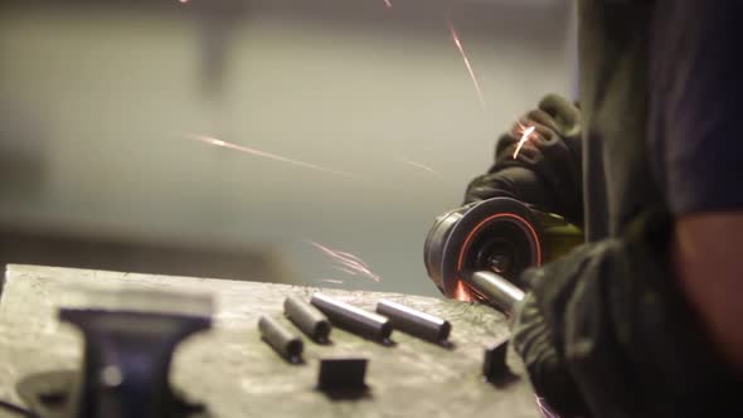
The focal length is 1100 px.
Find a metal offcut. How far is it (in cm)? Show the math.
Pixel: (281, 339)
Edges: (260, 319), (301, 359)
Apparent span = sqrt((301 - 260)**2 + (359 - 319)**2) = 57 px
Real span ~ 4.8 cm
Depth = focal length * real span / apparent span = 1100 * 4.8 / 57 = 92.6 cm
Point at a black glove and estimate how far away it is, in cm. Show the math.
Pixel: (539, 163)
Edges: (513, 197), (577, 108)
Apparent span = sqrt((577 - 513)**2 + (197 - 108)**2) = 110 px
Real span ~ 11.8 cm
Depth = focal length * real span / apparent span = 1100 * 11.8 / 110 = 118.0 cm
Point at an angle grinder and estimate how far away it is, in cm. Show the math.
Pixel: (494, 249)
Edges: (426, 268), (578, 228)
Apparent span = sqrt((578 - 426)**2 + (268 - 228)**2) = 157 px
Real span ~ 16.0 cm
Depth = focal length * real span / apparent span = 1100 * 16.0 / 157 = 112.1 cm
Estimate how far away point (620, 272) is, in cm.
74.6
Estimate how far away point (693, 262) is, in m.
0.718
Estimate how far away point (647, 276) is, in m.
0.734
